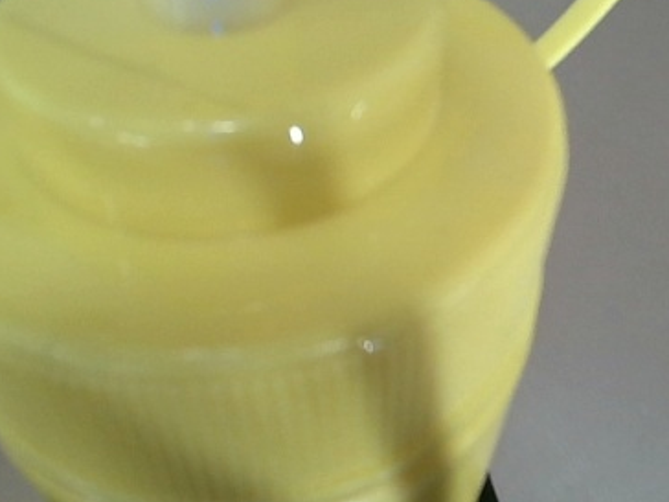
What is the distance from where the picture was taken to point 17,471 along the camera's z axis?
0.357 metres

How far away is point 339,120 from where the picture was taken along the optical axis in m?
0.081

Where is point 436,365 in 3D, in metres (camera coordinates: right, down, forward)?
(0.013, 0.015, 0.093)

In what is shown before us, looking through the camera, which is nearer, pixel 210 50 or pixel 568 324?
pixel 210 50

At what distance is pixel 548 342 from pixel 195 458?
33.0 cm

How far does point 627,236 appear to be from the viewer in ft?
1.189

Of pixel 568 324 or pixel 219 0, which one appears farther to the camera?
pixel 568 324

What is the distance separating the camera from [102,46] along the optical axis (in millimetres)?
77

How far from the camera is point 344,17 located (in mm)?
87

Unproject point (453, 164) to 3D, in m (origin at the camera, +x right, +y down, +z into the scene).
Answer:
(0.017, -0.012, 0.099)

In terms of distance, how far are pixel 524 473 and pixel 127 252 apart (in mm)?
393

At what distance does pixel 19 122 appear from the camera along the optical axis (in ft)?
0.248

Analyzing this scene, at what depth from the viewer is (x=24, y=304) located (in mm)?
71

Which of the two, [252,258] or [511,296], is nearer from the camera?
[252,258]

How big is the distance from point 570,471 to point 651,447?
0.176 ft

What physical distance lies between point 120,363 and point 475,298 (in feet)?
0.619

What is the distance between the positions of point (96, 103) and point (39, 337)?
0.024 metres

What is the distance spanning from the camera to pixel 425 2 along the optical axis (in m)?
0.204

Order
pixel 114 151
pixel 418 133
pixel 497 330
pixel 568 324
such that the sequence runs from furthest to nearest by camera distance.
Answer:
pixel 568 324
pixel 497 330
pixel 418 133
pixel 114 151

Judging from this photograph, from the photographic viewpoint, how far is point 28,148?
7.7cm

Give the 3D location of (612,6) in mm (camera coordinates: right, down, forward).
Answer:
(125, -110, 308)

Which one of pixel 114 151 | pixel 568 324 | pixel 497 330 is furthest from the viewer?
pixel 568 324

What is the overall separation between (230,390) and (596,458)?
407 mm
